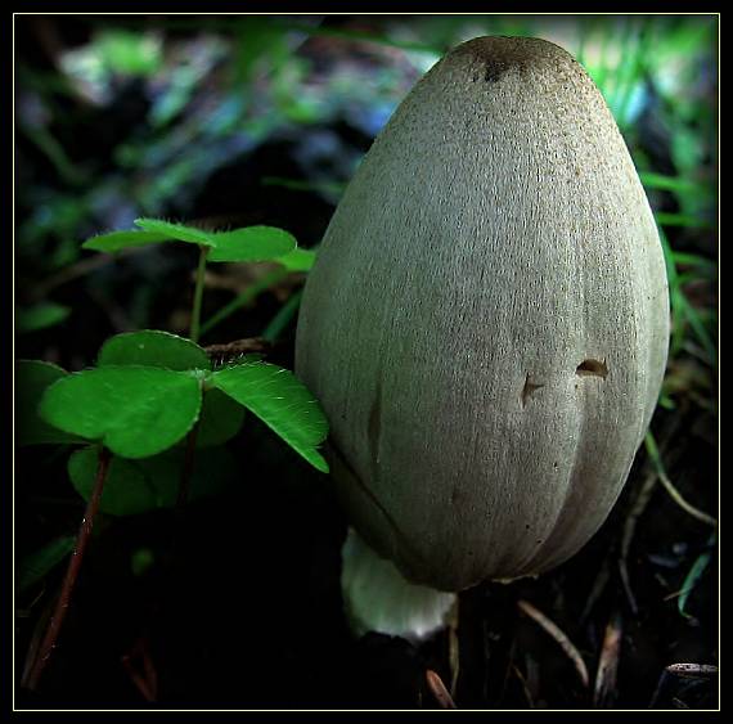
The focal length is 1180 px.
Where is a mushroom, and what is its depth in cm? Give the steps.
Location: (481, 331)
Endpoints: (425, 634), (527, 43)
Span in pixels = √((527 − 425)² + (634 − 43)²) = 600 px
Physical span ≈ 7.3 cm
Depth = focal length × physical span / span in pixels = 1180 × 7.3 / 600 = 14.4 cm
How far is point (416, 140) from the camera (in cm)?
14.4
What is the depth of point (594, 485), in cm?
15.2
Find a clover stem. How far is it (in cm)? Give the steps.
Location: (72, 571)
Endpoints: (34, 689), (108, 450)
Span in pixels = √((108 − 34)² + (689 − 450)²) = 250 px
Physical span ≈ 3.0 cm
Depth = focal length × physical span / span in pixels = 1180 × 3.0 / 250 = 14.2 cm
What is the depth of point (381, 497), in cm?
15.1
